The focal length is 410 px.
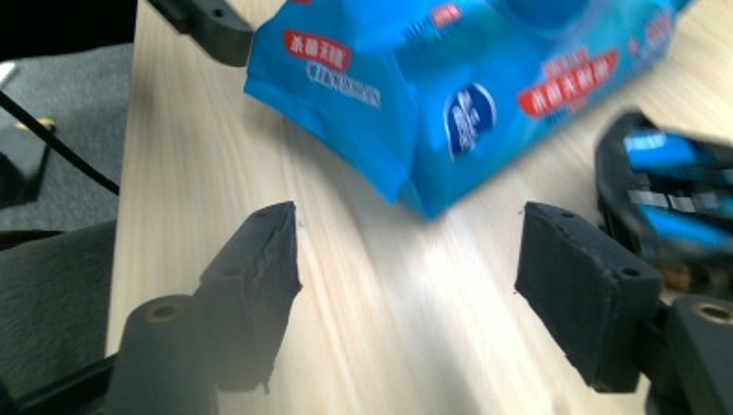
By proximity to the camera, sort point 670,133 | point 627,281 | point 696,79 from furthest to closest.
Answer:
1. point 696,79
2. point 670,133
3. point 627,281

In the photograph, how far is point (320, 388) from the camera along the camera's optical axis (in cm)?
14.4

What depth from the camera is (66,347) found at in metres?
0.23

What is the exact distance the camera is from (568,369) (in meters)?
0.14

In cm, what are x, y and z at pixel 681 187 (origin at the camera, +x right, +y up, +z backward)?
(12.0, 0.8, -15.1)

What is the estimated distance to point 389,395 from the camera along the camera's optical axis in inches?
5.55

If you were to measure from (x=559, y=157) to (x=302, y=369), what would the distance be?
15.6cm

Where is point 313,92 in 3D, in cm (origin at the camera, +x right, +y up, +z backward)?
(-2.3, 5.1, -17.9)

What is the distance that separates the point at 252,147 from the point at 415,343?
133mm

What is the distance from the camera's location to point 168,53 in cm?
27.8

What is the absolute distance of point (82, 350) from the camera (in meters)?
0.23

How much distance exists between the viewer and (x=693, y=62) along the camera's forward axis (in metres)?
0.24

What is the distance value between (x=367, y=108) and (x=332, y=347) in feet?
0.30

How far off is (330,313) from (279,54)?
0.12 metres

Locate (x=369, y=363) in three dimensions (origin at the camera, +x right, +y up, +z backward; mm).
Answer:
(1, -57, -148)

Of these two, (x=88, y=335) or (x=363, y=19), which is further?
(x=88, y=335)

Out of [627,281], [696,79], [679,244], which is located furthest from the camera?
[696,79]

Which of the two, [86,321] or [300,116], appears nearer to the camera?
[300,116]

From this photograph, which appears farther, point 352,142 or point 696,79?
point 696,79

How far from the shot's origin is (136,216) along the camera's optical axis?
0.640 feet

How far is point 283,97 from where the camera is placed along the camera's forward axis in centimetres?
19.3

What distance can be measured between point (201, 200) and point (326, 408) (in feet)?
0.38

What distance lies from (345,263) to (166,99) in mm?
162
